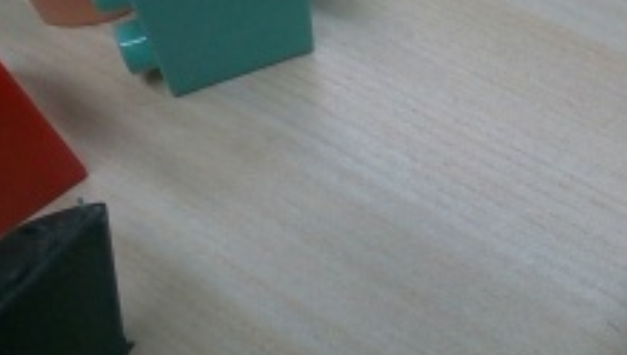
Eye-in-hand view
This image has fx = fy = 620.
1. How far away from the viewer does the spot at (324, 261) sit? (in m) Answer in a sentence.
Judging by eye, the spot at (324, 261) is 0.103 meters from the camera.
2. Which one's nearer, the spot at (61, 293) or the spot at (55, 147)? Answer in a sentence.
Measured from the camera, the closer of the spot at (61, 293) and the spot at (55, 147) is the spot at (61, 293).
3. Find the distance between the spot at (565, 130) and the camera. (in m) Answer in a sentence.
Along the camera's viewing axis, the spot at (565, 130) is 0.112 meters out.
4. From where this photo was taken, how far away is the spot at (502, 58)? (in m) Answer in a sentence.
From the lens, the spot at (502, 58) is about 0.121 meters away.
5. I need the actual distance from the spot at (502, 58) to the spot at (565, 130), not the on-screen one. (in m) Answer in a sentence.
The Euclidean distance from the spot at (502, 58) to the spot at (565, 130) measures 0.019 meters.
